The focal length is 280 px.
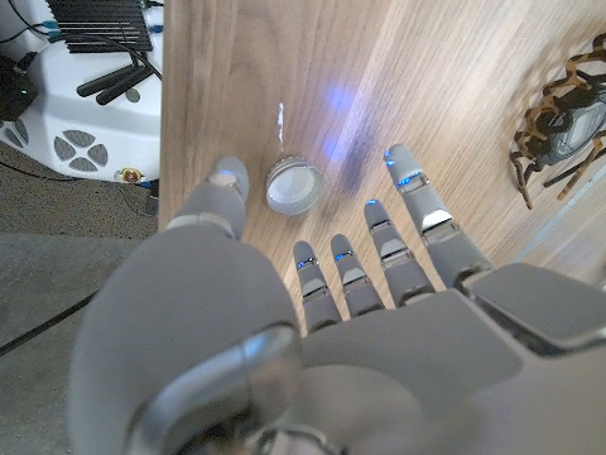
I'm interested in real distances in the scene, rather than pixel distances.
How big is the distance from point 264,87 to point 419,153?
134 mm

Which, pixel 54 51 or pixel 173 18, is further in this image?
pixel 54 51

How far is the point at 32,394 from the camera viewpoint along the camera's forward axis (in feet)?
2.440

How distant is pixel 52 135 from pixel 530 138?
2.673 feet

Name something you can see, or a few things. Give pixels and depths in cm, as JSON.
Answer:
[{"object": "bottle cap", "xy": [292, 186], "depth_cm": 19.8}]

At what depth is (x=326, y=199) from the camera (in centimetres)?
22.7

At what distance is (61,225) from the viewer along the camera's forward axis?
3.573 ft

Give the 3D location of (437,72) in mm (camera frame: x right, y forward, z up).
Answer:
(91, 189, 95)

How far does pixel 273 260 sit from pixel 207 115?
0.416 ft

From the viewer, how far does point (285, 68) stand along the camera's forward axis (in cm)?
16.2

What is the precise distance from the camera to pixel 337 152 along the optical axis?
0.204 metres

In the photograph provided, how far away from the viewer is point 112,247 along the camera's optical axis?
1.149 metres

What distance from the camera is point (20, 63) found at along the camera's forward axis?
0.548 m

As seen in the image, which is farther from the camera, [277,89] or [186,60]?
[277,89]

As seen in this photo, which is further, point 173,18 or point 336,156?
point 336,156

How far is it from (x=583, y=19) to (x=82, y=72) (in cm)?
75.3

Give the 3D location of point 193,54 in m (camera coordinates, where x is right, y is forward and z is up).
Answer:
(-0.054, 0.147, 0.079)

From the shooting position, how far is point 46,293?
0.941 metres
